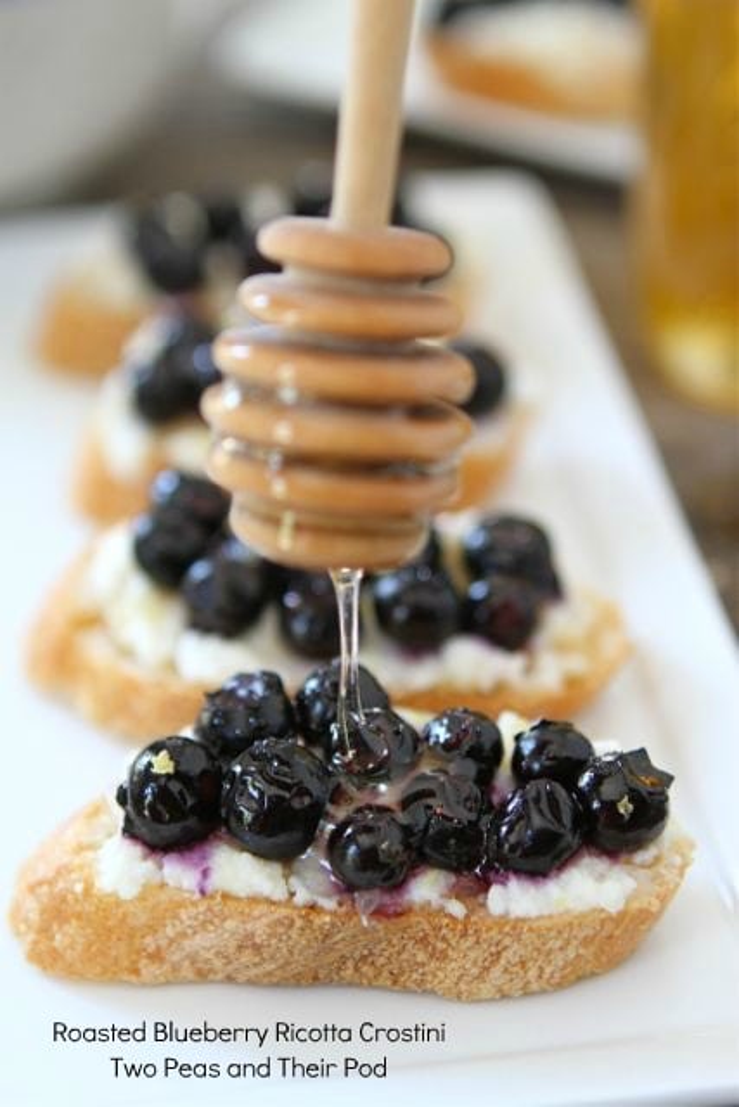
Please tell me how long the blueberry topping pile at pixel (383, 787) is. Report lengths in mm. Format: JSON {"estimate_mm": 67}
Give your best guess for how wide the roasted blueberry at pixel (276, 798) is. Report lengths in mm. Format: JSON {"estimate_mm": 15}
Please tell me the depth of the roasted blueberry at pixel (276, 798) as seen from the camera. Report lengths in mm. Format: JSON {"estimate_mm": 330}
